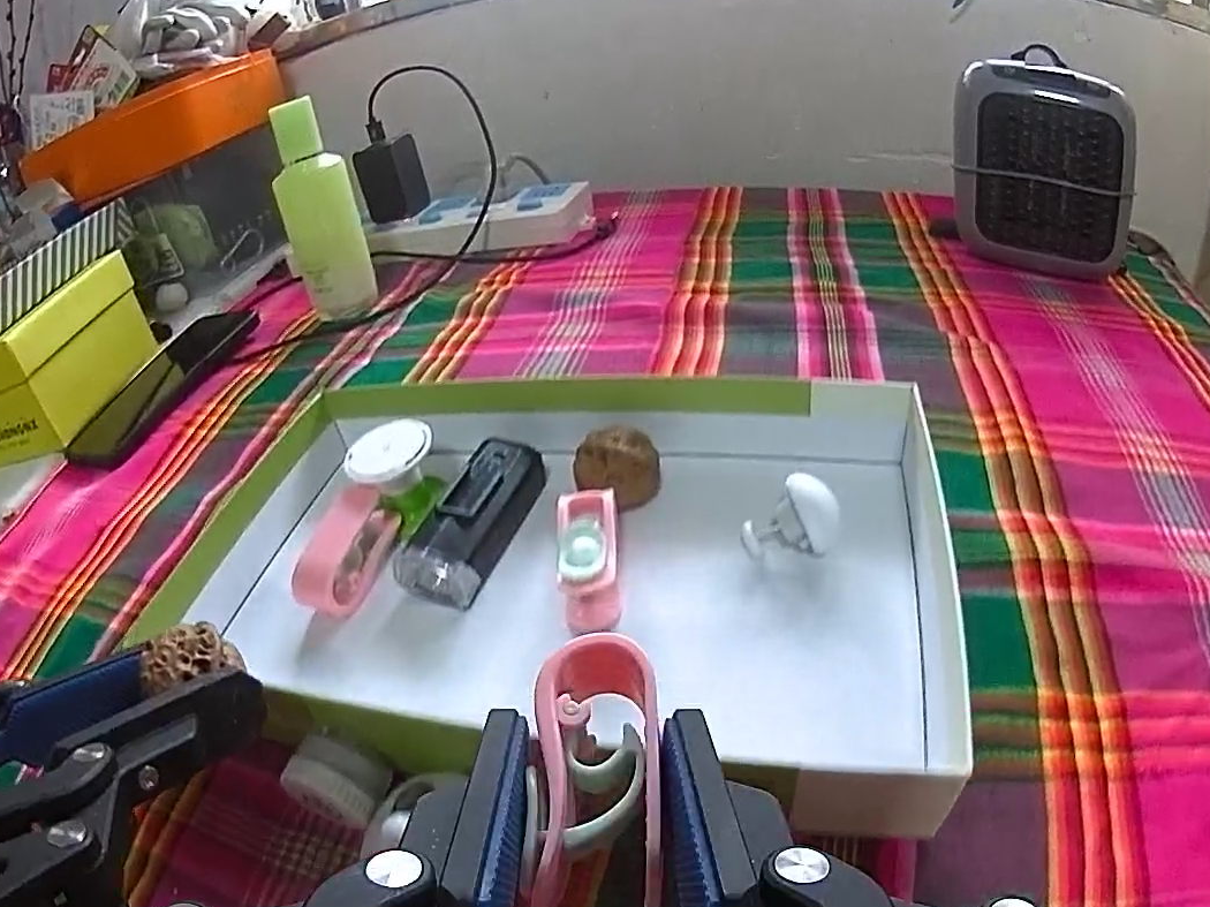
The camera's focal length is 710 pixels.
Reading the scene right to left like a line of text, which comes first, the grey heater near [1043, 137] or the pink clip near [352, 543]? The grey heater.
Would shoving the pink clip near [352, 543] leftward bring it closer to the middle of the picture? No.
Where should a robot be, right or left of the grey heater near [1043, 137], to push it away from the side edge of the picture it's nearest? Right.
